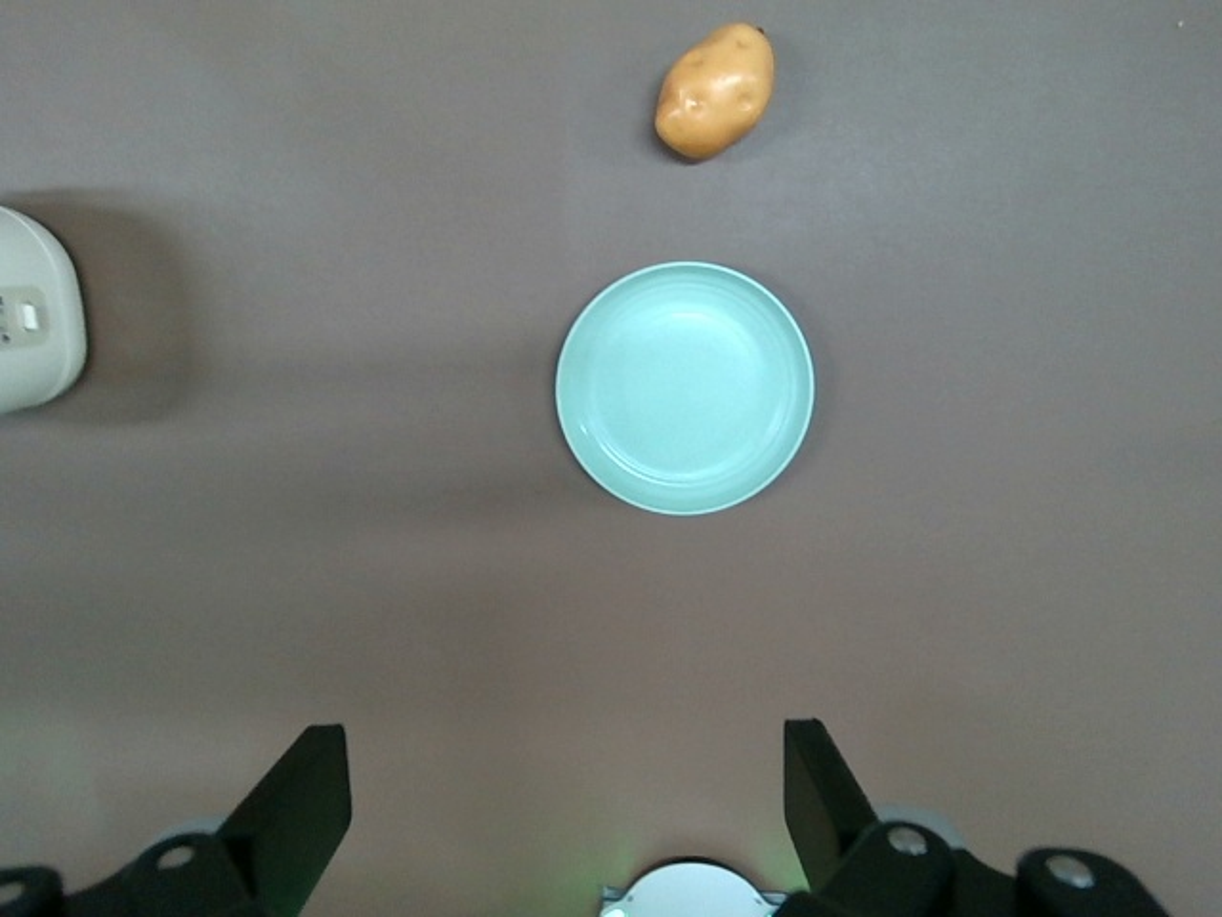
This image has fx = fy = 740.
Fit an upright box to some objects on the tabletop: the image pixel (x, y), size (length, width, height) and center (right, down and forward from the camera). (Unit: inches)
- turquoise plate: [684, 386]; [7.6, 7.5, 0.7]; [2.2, -2.1, 22.8] in

